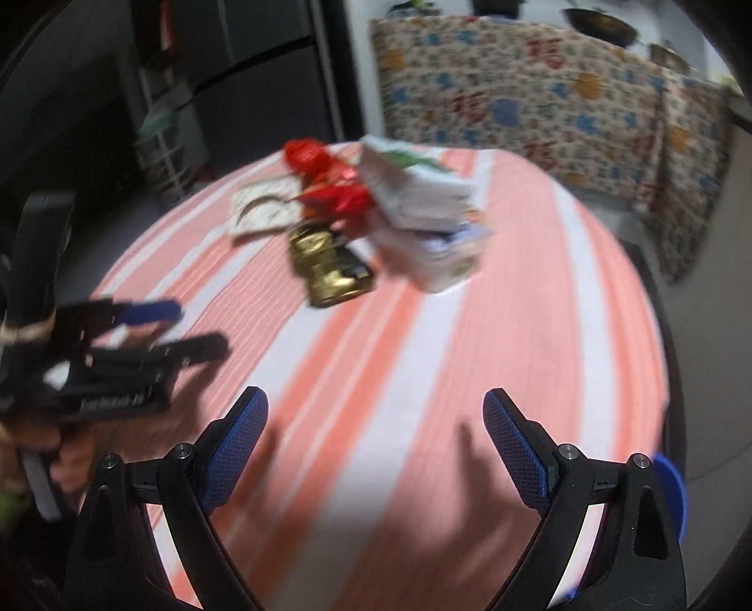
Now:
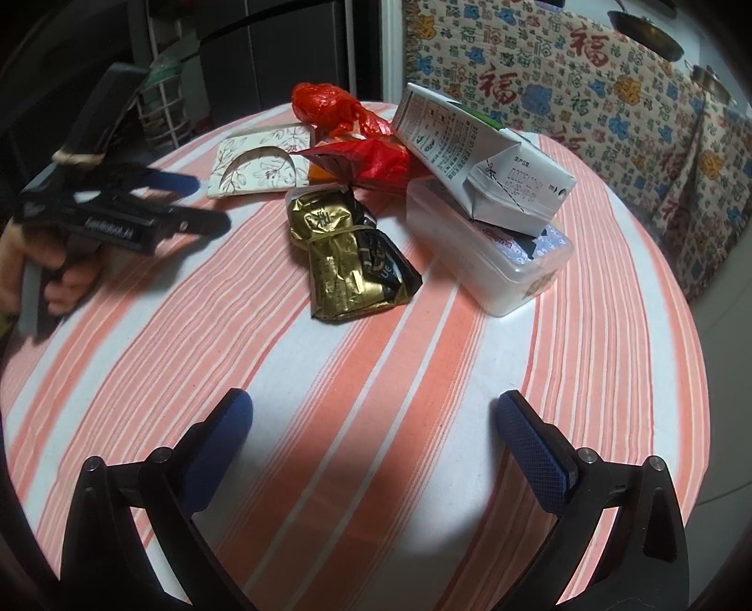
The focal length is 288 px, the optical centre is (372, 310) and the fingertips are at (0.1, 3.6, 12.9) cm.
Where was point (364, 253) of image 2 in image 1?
[340, 260]
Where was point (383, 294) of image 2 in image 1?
[353, 285]
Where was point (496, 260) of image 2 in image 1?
[425, 252]
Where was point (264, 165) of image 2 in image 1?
[269, 208]
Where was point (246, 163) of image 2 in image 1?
[255, 208]
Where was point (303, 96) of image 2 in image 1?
[291, 153]
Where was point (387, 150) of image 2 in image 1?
[352, 190]
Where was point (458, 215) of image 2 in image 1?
[394, 227]
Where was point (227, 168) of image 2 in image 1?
[240, 212]
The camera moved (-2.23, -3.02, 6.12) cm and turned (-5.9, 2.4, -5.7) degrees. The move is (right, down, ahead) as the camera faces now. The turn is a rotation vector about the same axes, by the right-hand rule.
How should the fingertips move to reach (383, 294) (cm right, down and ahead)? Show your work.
In image 1: (353, 285)
Lens distortion: small
Corrected for the turn = (353, 285) rotated by (5.9, -2.4, 5.7) degrees = (345, 252)
Parallax in y = 252 - 294 = -42 px
Pixels from centre = 252 - 310 = -58 px
Depth = (focal length · move down - pixels from centre · move ahead) / parallax = (288 · (-3.02) - (-58) · 6.12) / (-42) = (-869.76 - (-354.96)) / (-42) = -514.8 / (-42) = 12.3 cm
Right of the camera = (x - centre x) · depth / focal length = (383 - 372) · 12.3 / 288 = 0.5 cm
Down from the camera = (y - centre y) · depth / focal length = (294 - 310) · 12.3 / 288 = -0.7 cm
Offset = (right, down, depth) - fingertips = (0.5, -0.7, 12.3) - (0.1, 3.6, 12.9) = (0.4, -4.3, -0.6) cm
Between the fingers? no
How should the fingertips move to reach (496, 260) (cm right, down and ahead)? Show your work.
In image 1: (425, 252)
Lens distortion: too large to triangulate
Estimated depth ≈ 11.2 cm
Right of the camera ≈ 5.2 cm
Down from the camera ≈ -2.1 cm
Offset = (right, down, depth) - fingertips = (5.2, -2.1, 11.2) - (0.1, 3.6, 12.9) = (5.1, -5.7, -1.7) cm
Between the fingers? no
